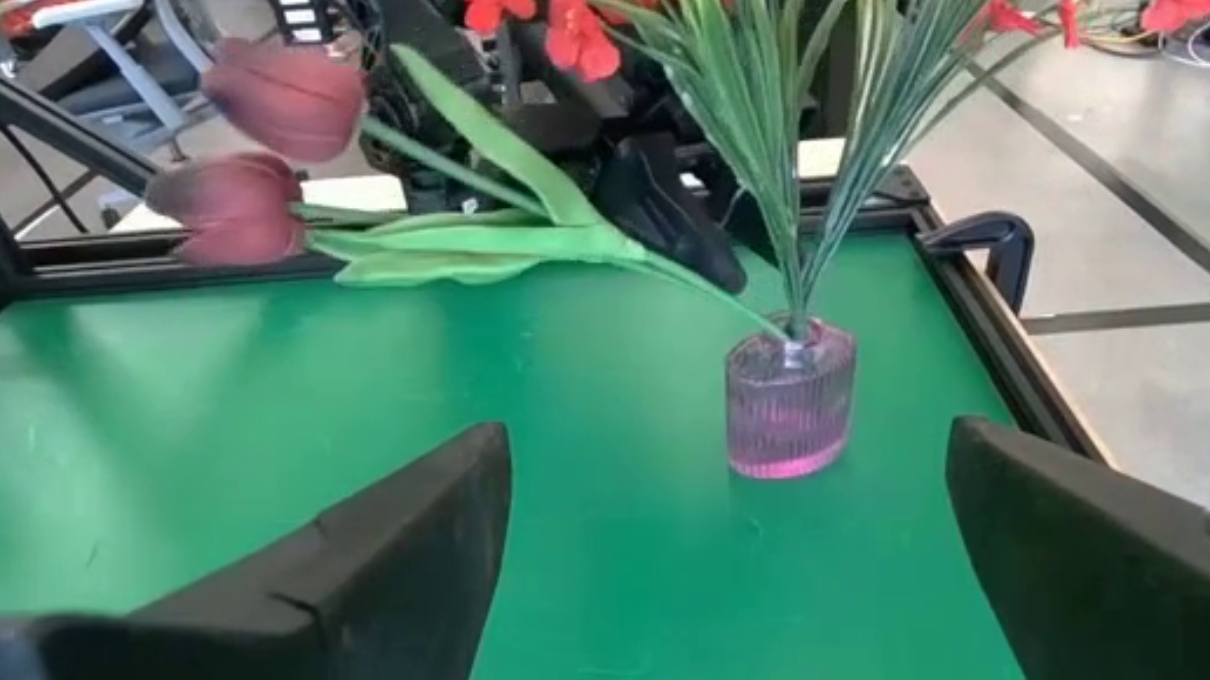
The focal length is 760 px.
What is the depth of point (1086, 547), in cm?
7.6
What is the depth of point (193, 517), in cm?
41.1
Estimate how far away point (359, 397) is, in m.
0.482
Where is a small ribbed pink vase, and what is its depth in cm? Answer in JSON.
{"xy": [789, 381], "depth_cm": 37.1}
